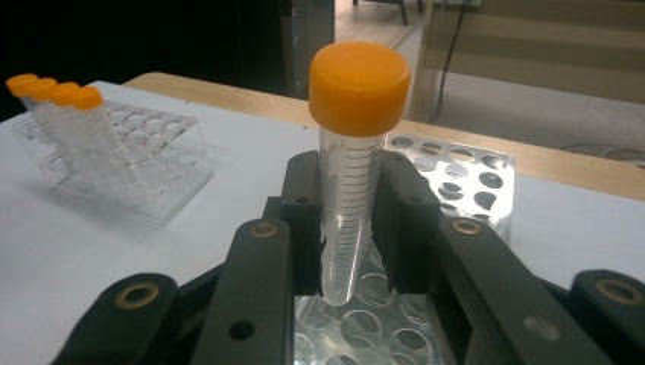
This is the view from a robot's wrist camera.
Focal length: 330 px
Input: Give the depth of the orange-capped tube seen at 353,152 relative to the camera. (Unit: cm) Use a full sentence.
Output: Along the camera's viewing axis, the orange-capped tube seen at 353,152 is 7.3 cm out.
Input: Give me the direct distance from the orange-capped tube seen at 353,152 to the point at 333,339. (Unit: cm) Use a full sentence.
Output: The distance separating the orange-capped tube seen at 353,152 and the point at 333,339 is roughly 11.3 cm.
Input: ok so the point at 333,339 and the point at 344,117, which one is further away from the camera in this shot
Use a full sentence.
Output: Comparing how far the point at 333,339 and the point at 344,117 are from the camera, the farther is the point at 333,339.
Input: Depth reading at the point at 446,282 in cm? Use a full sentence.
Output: Relative to the camera, the point at 446,282 sits at a depth of 7.2 cm.
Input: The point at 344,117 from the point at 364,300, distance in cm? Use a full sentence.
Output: The real-world distance between the point at 344,117 and the point at 364,300 is approximately 12.9 cm.
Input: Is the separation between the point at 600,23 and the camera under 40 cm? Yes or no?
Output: no
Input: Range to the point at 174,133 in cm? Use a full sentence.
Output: The point at 174,133 has a depth from the camera of 29.8 cm.
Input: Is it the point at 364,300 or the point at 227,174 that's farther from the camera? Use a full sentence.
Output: From the camera's viewpoint, the farther of the point at 364,300 and the point at 227,174 is the point at 227,174.
